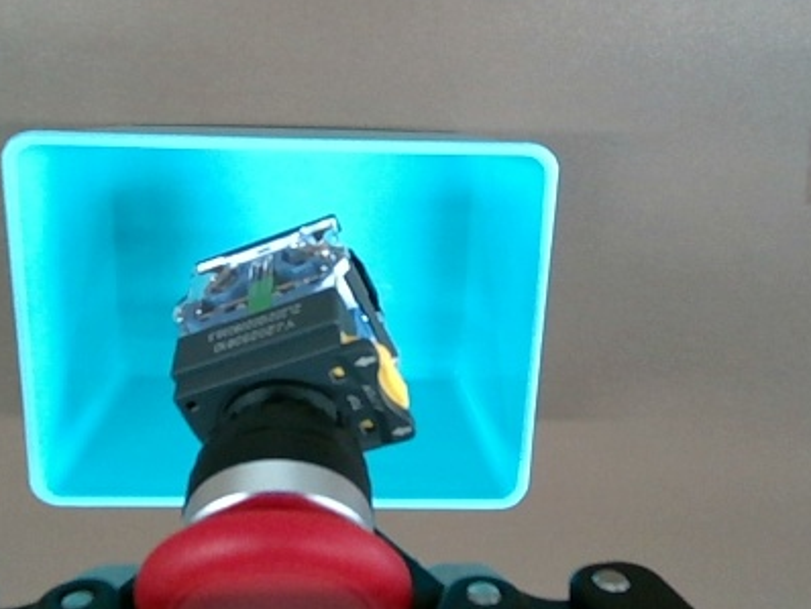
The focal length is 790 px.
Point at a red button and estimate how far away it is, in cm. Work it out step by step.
Location: (276, 593)
Edge pixels: (135, 590), (410, 590)
Size in pixels = 410 - 135 = 275 px
Actual size ≈ 3.6 cm
Distance = focal length · actual size / size in pixels = 790 · 3.6 / 275 = 10.3 cm
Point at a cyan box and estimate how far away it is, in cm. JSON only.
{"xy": [117, 212], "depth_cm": 27.3}
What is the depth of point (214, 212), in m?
0.275
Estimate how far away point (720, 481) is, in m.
0.309
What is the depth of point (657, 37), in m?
0.265
